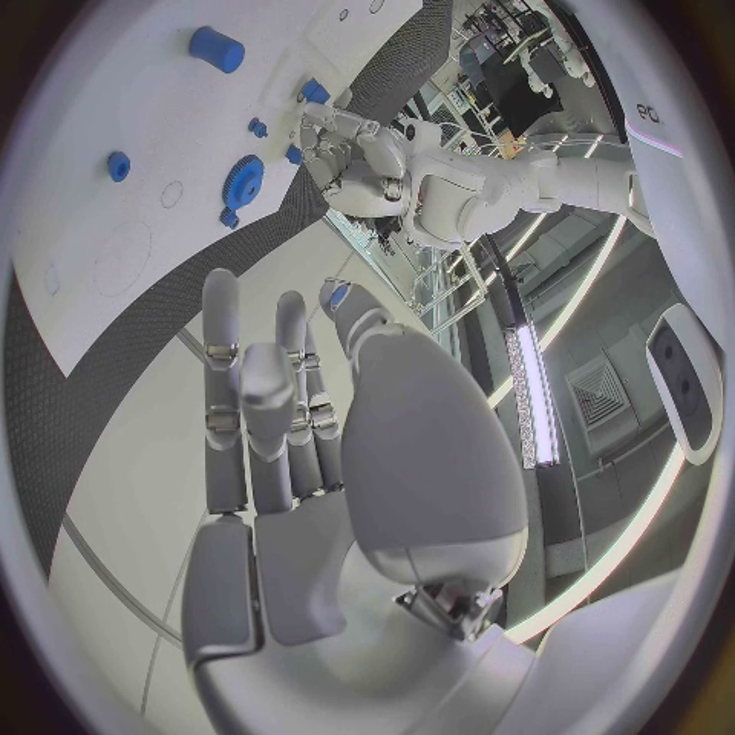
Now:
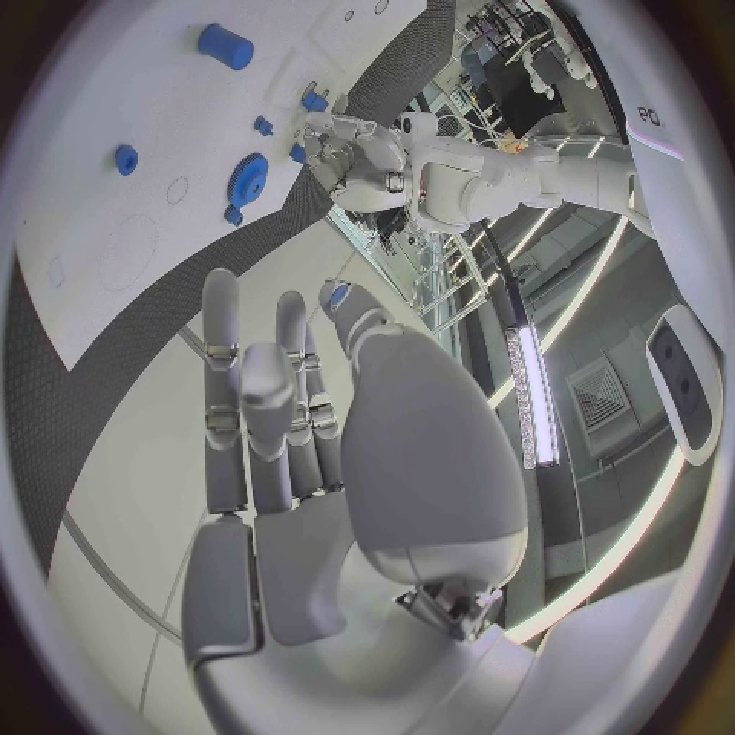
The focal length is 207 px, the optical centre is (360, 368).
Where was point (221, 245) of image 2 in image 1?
[217, 248]
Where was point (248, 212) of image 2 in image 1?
[244, 214]
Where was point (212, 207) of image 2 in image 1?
[207, 210]
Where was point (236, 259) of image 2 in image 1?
[233, 261]
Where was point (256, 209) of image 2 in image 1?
[252, 211]
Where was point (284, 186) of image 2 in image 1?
[280, 187]
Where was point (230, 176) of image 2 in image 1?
[225, 179]
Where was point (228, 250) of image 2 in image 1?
[225, 253]
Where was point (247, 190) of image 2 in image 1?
[242, 193]
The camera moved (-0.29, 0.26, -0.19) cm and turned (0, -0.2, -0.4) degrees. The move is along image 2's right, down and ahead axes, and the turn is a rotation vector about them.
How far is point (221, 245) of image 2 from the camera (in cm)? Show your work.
Match in image 1: (217, 248)
Lens distortion: too large to triangulate
Estimated depth: about 26.7 cm
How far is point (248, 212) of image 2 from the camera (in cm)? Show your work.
Match in image 1: (244, 214)
Lens distortion: too large to triangulate
Estimated depth: about 27.1 cm
